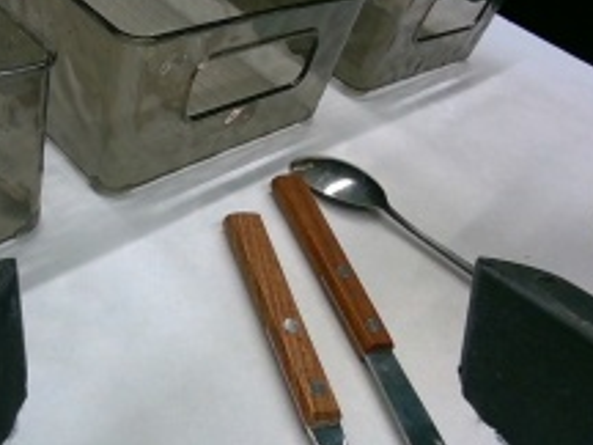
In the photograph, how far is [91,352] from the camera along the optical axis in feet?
0.64

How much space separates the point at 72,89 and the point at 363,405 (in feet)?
0.55

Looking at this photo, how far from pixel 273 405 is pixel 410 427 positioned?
1.95 inches

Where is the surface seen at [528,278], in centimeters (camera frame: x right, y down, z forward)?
(3.4, 0.8, 9.4)

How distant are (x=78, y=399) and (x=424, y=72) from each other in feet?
1.11

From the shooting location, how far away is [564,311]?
85 mm

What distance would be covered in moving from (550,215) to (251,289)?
0.20 m

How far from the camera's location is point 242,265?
9.59 inches

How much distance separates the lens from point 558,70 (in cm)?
52.6

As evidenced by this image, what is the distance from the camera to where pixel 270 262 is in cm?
24.4

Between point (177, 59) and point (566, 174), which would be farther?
point (566, 174)

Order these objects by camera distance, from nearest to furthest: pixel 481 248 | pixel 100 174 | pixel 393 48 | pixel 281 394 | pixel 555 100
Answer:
1. pixel 281 394
2. pixel 100 174
3. pixel 481 248
4. pixel 393 48
5. pixel 555 100

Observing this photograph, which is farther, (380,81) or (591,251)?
(380,81)

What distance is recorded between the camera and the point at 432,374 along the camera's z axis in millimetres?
244

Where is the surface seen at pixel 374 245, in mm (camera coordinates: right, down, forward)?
(35, 11, 290)

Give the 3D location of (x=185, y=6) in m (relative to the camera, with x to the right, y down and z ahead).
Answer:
(-0.074, -0.142, 0.392)

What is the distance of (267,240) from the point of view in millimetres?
252

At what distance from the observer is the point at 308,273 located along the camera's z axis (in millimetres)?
261

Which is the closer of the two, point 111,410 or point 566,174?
point 111,410

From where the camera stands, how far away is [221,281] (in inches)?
9.49

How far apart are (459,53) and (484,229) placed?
0.596 feet

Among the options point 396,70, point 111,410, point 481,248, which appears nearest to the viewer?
point 111,410

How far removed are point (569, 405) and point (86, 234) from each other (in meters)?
0.19
